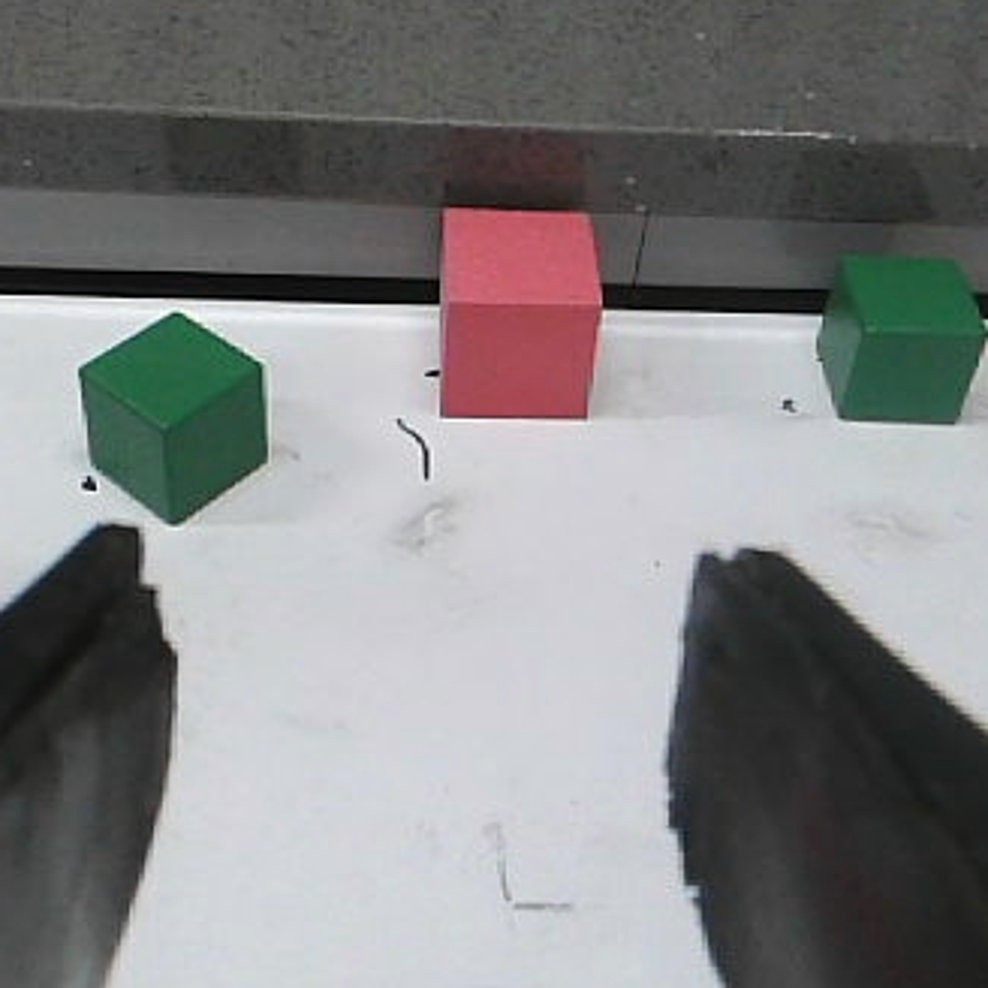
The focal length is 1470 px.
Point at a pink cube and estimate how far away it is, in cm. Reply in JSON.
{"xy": [519, 314], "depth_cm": 55.3}
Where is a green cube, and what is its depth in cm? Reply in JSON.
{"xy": [176, 414], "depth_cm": 51.4}
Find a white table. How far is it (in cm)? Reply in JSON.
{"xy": [483, 730], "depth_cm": 47.7}
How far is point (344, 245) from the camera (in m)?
0.63
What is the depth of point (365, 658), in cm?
49.7
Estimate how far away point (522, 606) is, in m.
0.52
